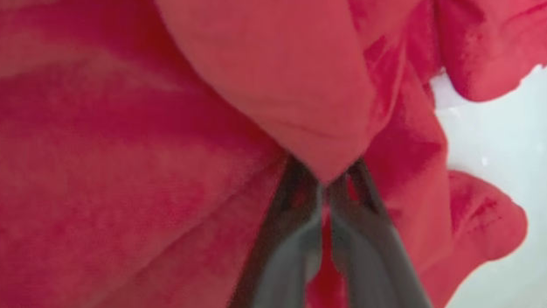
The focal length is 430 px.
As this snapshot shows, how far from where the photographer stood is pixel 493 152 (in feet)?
0.453

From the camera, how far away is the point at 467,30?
11.0 centimetres

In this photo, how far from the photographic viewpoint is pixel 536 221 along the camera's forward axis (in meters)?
0.151

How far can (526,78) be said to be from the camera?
0.129 m

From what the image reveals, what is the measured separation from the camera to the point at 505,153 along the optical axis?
0.460 feet

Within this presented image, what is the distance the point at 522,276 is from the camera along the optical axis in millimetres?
153

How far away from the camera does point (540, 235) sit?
152mm
